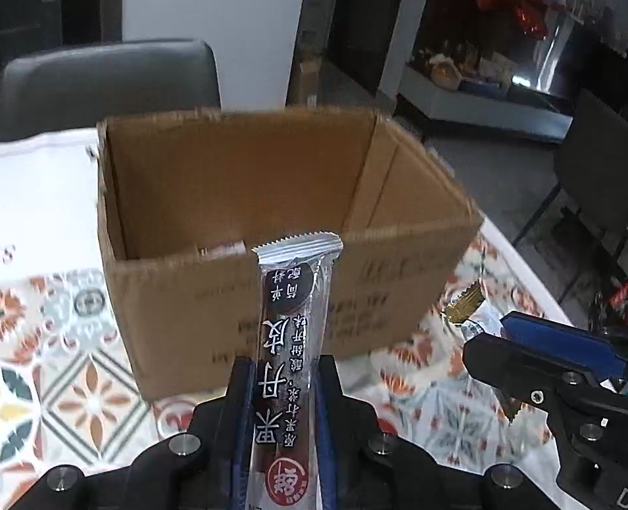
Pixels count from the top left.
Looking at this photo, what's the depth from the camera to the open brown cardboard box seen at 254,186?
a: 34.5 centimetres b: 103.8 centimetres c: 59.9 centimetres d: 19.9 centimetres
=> a
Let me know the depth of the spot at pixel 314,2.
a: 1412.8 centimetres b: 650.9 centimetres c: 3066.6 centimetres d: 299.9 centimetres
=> d
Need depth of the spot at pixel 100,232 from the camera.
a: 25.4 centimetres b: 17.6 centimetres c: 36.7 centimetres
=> b
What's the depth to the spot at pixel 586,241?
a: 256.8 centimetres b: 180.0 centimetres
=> b
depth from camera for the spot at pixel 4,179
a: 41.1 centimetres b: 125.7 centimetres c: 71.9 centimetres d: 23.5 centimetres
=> a
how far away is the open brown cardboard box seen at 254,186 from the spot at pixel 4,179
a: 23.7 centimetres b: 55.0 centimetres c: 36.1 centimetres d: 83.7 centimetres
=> c
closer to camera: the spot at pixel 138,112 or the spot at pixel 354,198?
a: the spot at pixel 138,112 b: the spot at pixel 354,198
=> b
